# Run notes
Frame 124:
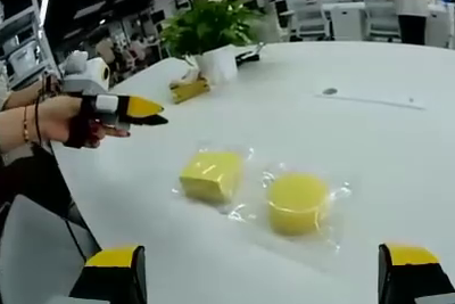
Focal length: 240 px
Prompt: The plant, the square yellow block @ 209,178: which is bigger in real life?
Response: the plant

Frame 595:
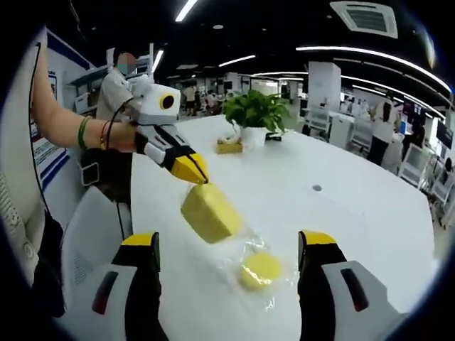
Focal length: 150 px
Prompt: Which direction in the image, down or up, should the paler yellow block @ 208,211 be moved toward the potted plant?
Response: up

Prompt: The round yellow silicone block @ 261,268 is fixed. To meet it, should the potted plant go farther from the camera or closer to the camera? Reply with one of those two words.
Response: closer

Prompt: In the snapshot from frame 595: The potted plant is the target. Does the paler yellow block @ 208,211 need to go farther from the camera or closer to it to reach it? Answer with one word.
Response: farther

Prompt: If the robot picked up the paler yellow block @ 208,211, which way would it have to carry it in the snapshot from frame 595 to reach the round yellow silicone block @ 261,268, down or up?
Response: down

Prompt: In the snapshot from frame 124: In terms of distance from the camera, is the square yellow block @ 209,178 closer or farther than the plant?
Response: closer

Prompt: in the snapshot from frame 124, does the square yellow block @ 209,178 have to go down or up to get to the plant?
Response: up

